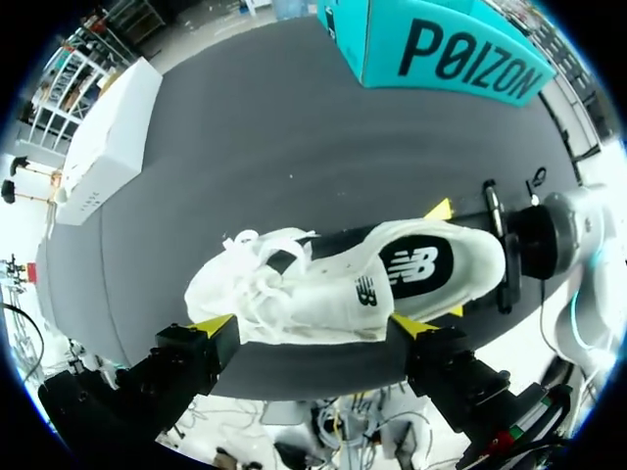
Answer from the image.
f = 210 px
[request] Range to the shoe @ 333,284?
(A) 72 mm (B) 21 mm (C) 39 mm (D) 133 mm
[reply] D
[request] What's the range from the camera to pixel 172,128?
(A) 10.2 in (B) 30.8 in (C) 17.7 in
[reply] A
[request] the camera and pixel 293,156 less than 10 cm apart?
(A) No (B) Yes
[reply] A
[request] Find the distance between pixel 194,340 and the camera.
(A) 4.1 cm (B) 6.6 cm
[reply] B
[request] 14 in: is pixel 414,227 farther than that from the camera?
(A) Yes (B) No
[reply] B
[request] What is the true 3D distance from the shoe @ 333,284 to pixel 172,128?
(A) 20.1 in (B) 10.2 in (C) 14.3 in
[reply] C
